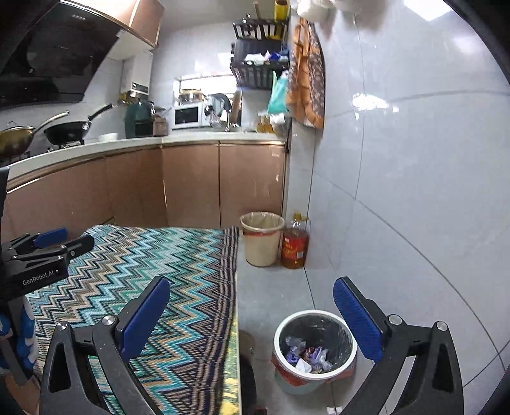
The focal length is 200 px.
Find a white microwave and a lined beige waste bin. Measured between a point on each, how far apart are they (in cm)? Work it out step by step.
White microwave: pixel (188, 116), depth: about 163.9 cm
Lined beige waste bin: pixel (266, 252), depth: about 117.0 cm
Gap across the image: about 140.7 cm
Depth gap = 163.9 - 117.0 = 46.9 cm
Total distance = sqrt(gap across the image^2 + depth gap^2) = sqrt(140.7^2 + 46.9^2) = 148.3 cm
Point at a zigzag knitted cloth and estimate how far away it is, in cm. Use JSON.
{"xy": [179, 365], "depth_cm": 21.4}
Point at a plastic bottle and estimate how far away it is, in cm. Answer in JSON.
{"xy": [296, 237], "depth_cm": 113.2}
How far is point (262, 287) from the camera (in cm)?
105.4
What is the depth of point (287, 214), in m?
1.234
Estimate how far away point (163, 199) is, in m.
1.393
